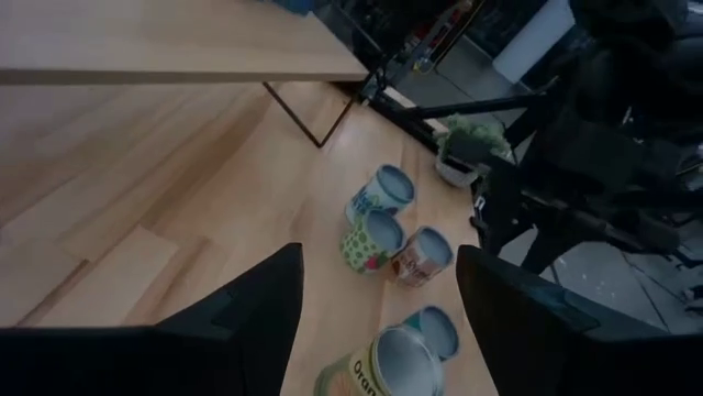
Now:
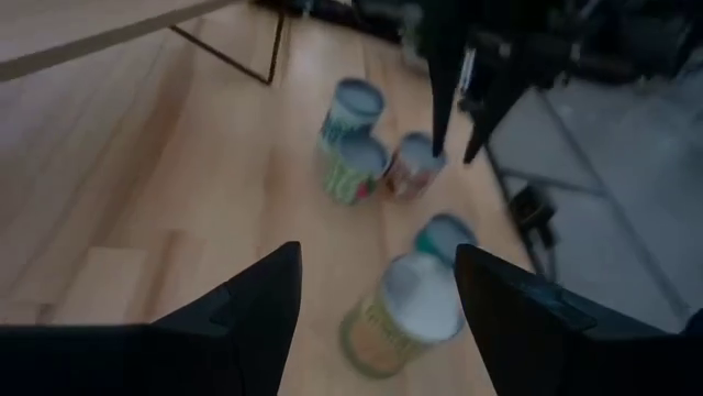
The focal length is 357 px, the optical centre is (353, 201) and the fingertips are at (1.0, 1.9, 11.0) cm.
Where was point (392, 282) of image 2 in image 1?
[386, 342]
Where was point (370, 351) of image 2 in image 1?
out of view
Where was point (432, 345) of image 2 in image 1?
out of view
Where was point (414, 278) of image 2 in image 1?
[404, 347]
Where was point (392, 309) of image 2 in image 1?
[378, 369]
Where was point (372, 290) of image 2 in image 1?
[364, 348]
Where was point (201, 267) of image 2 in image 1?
[217, 278]
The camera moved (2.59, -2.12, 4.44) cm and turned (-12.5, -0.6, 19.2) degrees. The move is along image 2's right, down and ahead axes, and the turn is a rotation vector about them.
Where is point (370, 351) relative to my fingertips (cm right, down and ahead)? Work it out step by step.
In image 1: out of view, so can't triangulate
Estimated depth ≈ 27.6 cm
Right of the camera = (x − centre x) × depth ÷ focal length = (370 − 353) × 27.6 ÷ 357 = 1.3 cm
Down from the camera = (y − centre y) × depth ÷ focal length = (351 − 201) × 27.6 ÷ 357 = 11.6 cm
From the fingertips = (right, down, depth) − fingertips = (1.3, 11.6, 27.6) − (1.0, 1.9, 11.0) = (0.3, 9.7, 16.6) cm
Is that point where the fingertips would close? no
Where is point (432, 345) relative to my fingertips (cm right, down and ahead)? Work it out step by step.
In image 1: out of view, so can't triangulate
Estimated depth ≈ 24.2 cm
Right of the camera = (x − centre x) × depth ÷ focal length = (432 − 353) × 24.2 ÷ 357 = 5.4 cm
Down from the camera = (y − centre y) × depth ÷ focal length = (345 − 201) × 24.2 ÷ 357 = 9.8 cm
From the fingertips = (right, down, depth) − fingertips = (5.4, 9.8, 24.2) − (1.0, 1.9, 11.0) = (4.4, 7.9, 13.2) cm
Is that point where the fingertips would close? no
